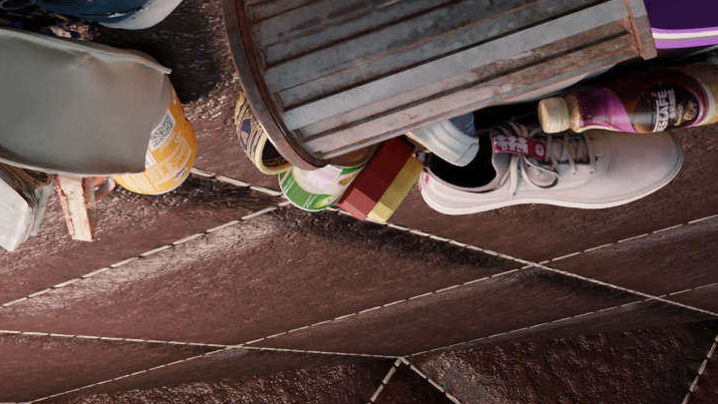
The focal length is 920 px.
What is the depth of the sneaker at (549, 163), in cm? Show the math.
Edge pixels: (421, 172), (683, 158)
Real size across the line of sight ≈ 26.0 cm
Apparent size = √((683 - 421)² + (172 - 158)²) = 262 px
Depth = focal length × real size / apparent size = 920 × 26.0 / 262 = 91.3 cm
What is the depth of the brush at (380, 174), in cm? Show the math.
Edge pixels: (412, 143), (356, 218)
Real size across the line of sight ≈ 8.9 cm
Apparent size = √((412 - 356)² + (218 - 143)²) = 94 px
Depth = focal length × real size / apparent size = 920 × 8.9 / 94 = 87.1 cm
